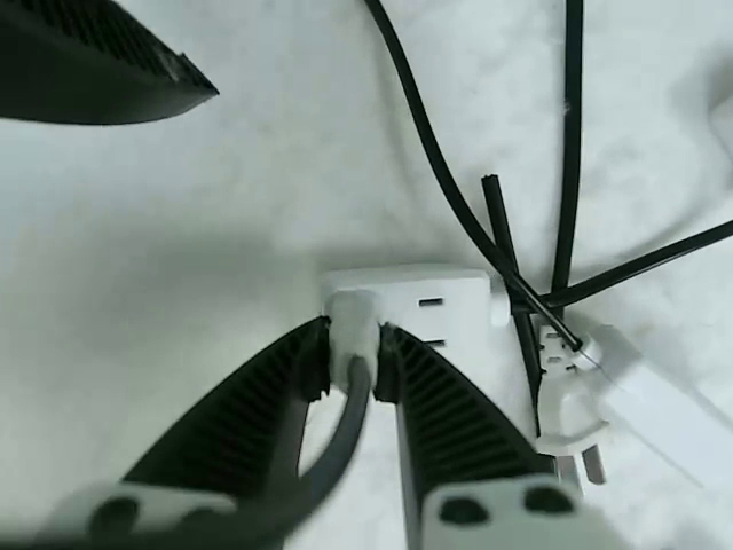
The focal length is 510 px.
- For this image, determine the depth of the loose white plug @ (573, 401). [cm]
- 17.1 cm
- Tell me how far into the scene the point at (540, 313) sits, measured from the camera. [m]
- 0.167 m
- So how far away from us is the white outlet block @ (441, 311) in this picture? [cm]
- 15.2 cm
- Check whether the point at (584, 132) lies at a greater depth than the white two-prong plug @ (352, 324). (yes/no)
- Yes
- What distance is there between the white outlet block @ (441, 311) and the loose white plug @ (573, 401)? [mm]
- 58 mm
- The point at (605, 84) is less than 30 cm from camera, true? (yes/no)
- Yes
